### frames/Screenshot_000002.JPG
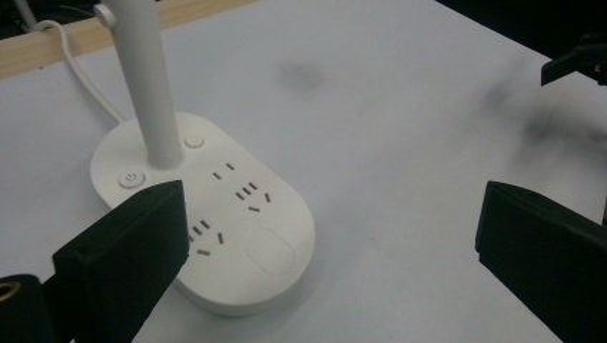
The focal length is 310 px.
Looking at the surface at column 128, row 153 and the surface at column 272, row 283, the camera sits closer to the surface at column 272, row 283.
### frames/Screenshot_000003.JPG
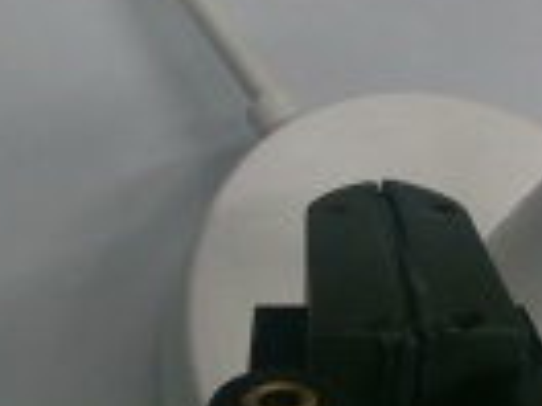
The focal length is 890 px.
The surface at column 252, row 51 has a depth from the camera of 20.6 cm.
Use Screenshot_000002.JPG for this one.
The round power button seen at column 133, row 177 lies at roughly 21.1 cm from the camera.
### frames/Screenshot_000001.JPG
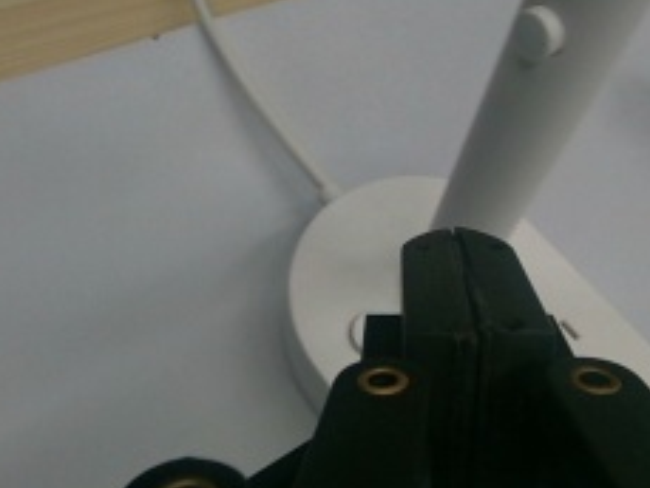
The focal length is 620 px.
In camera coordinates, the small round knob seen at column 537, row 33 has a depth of 10.6 cm.
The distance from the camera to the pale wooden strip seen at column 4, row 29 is 32.5 cm.
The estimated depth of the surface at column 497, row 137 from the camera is 13.2 cm.
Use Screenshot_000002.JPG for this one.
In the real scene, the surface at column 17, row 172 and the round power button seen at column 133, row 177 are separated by 10.1 cm, point to point.
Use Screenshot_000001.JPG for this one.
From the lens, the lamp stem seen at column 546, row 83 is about 11.5 cm away.
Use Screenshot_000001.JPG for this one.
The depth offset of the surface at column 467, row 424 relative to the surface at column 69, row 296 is -14.8 cm.
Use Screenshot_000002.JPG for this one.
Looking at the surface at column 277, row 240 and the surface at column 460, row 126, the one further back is the surface at column 460, row 126.
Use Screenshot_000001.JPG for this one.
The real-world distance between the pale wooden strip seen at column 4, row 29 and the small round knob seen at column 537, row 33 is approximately 30.3 cm.
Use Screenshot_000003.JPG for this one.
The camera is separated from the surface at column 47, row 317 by 16.1 cm.
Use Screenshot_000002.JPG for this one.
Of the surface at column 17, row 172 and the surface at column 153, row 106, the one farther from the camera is the surface at column 17, row 172.
